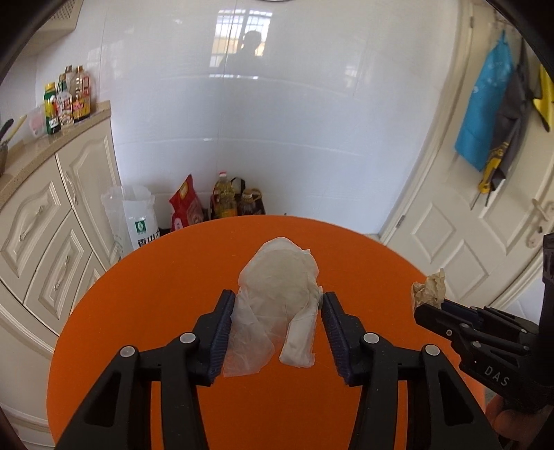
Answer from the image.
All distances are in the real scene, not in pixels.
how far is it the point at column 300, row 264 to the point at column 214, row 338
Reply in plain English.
Between the point at column 300, row 264 and the point at column 214, row 338, the distance is 0.059 m.
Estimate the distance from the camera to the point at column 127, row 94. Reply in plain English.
The z-distance from the camera to the point at column 127, row 94 is 0.559 m.
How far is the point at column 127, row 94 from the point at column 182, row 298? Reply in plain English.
From the point at column 127, row 94 to the point at column 182, row 298 it is 0.858 m.
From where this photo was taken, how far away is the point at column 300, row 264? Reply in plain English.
From the viewpoint of this photo, the point at column 300, row 264 is 0.116 m away.
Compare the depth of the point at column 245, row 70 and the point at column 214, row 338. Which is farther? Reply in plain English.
Ranking the point at column 245, row 70 and the point at column 214, row 338 by depth, the farther comes out as the point at column 245, row 70.
